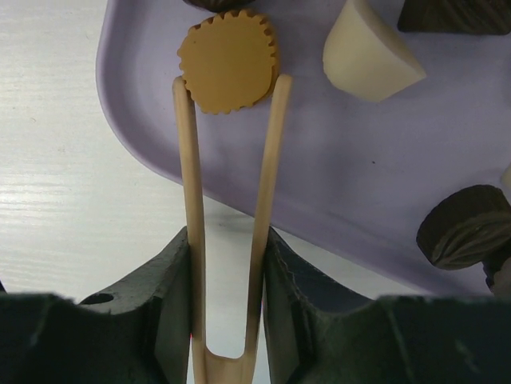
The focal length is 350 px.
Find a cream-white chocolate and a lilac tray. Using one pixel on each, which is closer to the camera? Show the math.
Cream-white chocolate: pixel (373, 68), depth ≈ 9.2 cm
Lilac tray: pixel (380, 158), depth ≈ 12.9 cm
Compare the depths: 9.2 < 12.9
Answer: cream-white chocolate
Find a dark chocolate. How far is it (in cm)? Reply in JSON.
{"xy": [445, 16], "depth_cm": 9.3}
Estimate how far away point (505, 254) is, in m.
0.125
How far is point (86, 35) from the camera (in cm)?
12.0
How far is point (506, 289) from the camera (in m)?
0.129
